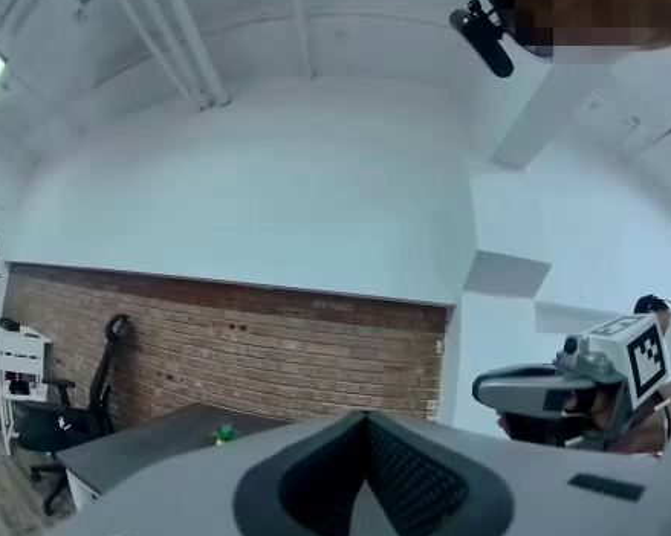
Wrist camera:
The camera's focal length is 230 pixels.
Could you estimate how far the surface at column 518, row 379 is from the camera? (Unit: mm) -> approximately 159 millimetres
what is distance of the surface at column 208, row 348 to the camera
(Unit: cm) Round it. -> approximately 116 centimetres
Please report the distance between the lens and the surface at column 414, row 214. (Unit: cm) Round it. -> approximately 113 centimetres
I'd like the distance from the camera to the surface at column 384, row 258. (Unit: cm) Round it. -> approximately 108 centimetres
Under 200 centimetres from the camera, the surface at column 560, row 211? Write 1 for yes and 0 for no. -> 1
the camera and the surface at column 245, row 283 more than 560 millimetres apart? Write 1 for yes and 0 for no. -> 1
